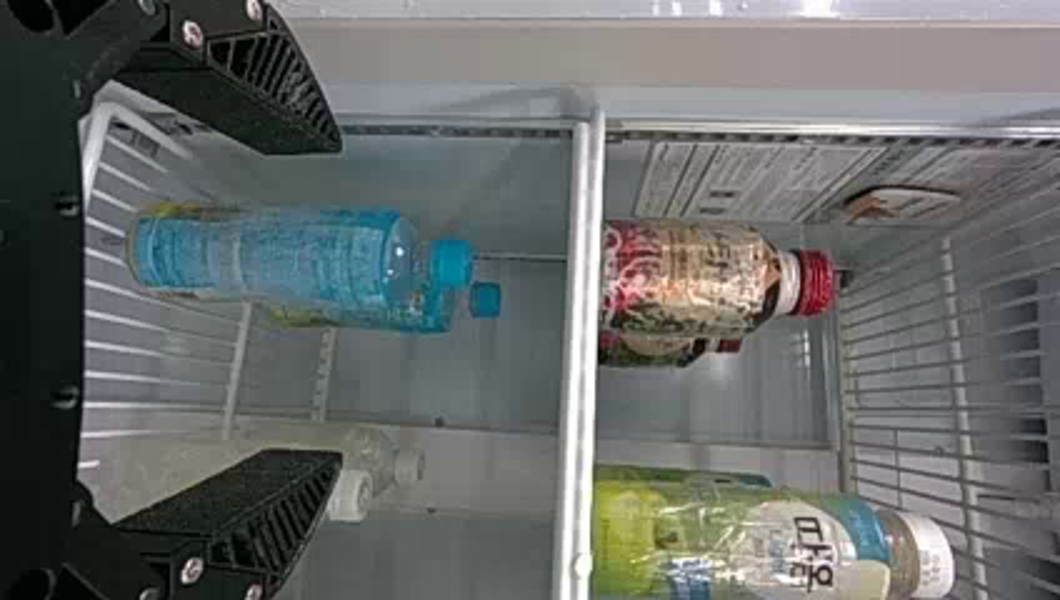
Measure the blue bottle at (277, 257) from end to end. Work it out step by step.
Physical span ≈ 17.3 cm
Endpoints: (128, 253), (418, 261)
Apparent span = sqrt((418 - 128)^2 + (261 - 253)^2) = 290 px
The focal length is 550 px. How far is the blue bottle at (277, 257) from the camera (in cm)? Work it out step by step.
Depth = focal length * physical span / apparent span = 550 * 17.3 / 290 = 32.8 cm
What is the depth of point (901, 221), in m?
0.421
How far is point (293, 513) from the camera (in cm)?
14.6
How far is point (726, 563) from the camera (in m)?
0.259
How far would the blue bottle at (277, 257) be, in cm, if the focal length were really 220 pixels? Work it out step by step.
Depth = focal length * physical span / apparent span = 220 * 17.3 / 290 = 13.1 cm
